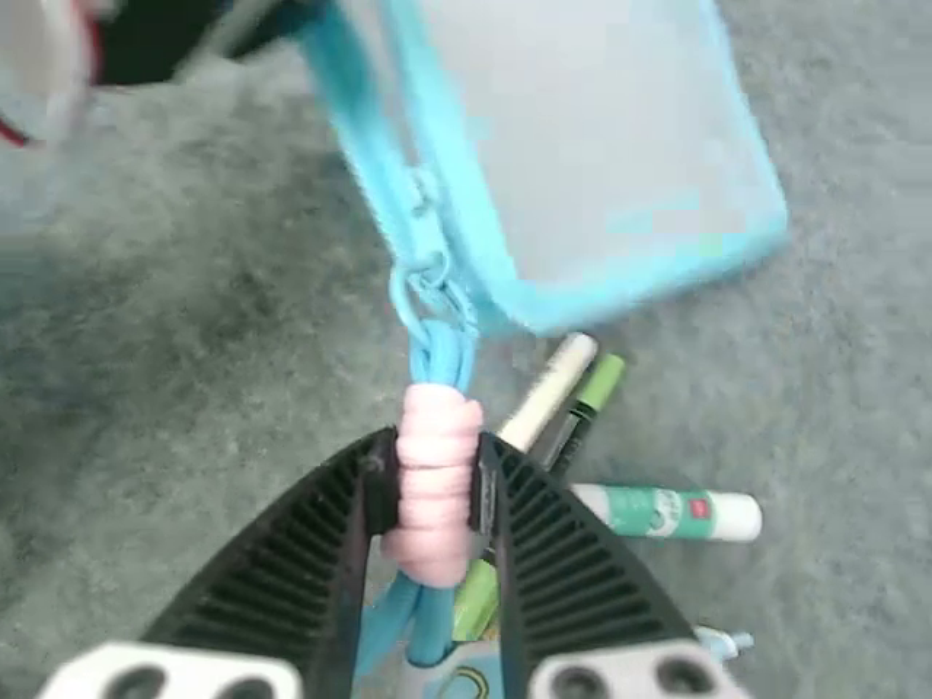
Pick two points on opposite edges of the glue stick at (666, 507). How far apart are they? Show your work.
True span ~ 1.9 cm
Edges: (665, 537), (668, 490)
Apparent span = sqrt((668 - 665)**2 + (537 - 490)**2) = 47 px
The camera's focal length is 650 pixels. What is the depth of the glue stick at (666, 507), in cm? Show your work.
Distance = focal length * true span / apparent span = 650 * 1.9 / 47 = 26.3 cm
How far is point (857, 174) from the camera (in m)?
0.33
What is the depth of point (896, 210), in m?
0.33
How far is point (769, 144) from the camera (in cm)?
31.8
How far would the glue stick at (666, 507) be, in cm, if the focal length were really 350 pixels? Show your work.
Distance = focal length * true span / apparent span = 350 * 1.9 / 47 = 14.1 cm
